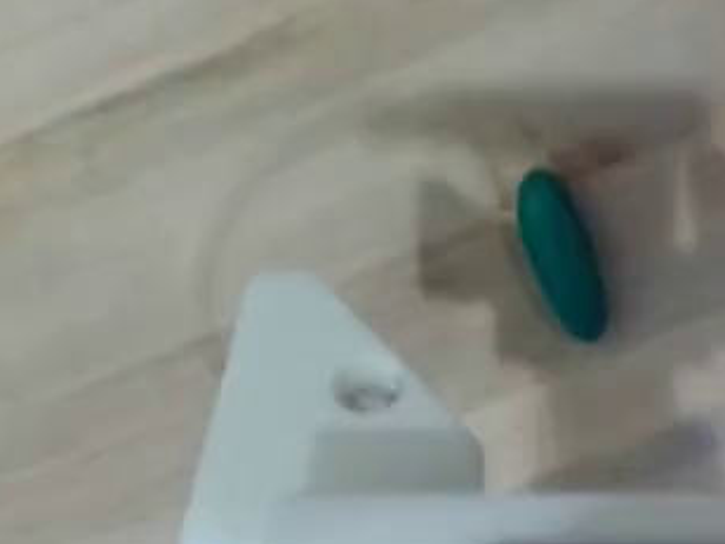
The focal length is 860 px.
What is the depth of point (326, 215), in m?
0.472
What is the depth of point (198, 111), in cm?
48.2
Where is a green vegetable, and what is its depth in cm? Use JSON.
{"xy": [561, 253], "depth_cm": 44.2}
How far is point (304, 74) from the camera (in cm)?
48.0
